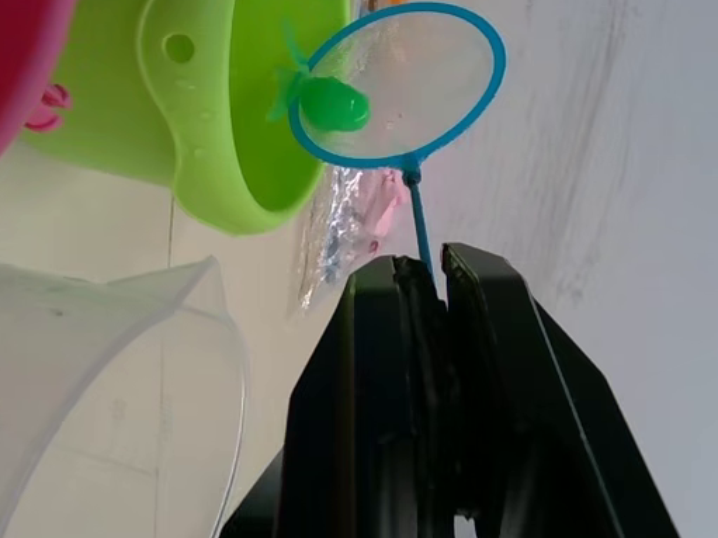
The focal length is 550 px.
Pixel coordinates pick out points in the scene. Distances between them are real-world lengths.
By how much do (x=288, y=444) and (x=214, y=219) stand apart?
0.425 ft

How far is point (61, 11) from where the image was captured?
3.80 inches

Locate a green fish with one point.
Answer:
[330, 104]

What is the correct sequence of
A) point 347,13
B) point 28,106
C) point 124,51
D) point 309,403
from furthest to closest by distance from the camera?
point 347,13 → point 124,51 → point 28,106 → point 309,403

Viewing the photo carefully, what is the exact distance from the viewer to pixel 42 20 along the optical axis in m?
0.095

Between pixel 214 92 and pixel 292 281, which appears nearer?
pixel 214 92

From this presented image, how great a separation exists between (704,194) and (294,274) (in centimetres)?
41.6

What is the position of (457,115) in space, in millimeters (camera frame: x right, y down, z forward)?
(32, -49, 176)

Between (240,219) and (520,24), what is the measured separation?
1.530 ft

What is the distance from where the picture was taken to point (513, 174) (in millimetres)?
593

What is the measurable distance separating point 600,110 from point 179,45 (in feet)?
1.666

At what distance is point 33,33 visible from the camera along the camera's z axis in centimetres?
9.5

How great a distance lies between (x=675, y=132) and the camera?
0.528 metres

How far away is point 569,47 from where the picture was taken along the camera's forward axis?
532 mm

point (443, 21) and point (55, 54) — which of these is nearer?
point (55, 54)

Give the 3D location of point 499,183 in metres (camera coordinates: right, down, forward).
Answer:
(0.155, -0.094, 0.602)

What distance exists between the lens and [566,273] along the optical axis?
1.992ft

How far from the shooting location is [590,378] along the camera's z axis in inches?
2.52
